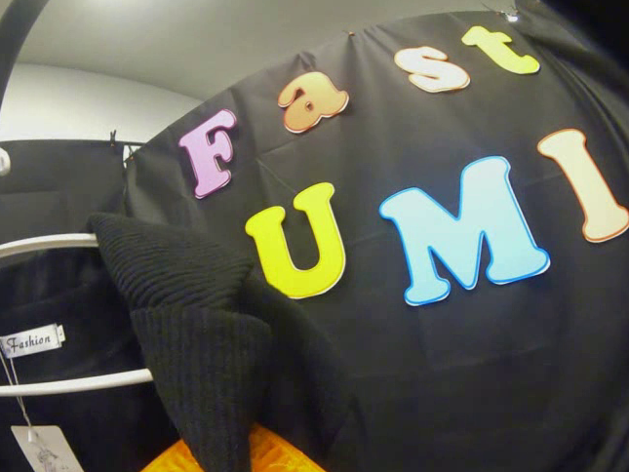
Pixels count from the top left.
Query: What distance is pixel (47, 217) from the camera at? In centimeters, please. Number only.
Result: 106.7
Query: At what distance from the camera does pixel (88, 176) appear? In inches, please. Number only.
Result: 46.8
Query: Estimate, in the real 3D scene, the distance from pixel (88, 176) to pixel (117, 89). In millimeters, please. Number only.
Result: 2100
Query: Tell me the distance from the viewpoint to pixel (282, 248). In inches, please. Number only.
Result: 34.6
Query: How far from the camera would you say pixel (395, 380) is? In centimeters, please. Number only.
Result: 65.7
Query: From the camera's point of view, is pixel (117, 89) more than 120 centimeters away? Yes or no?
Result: yes
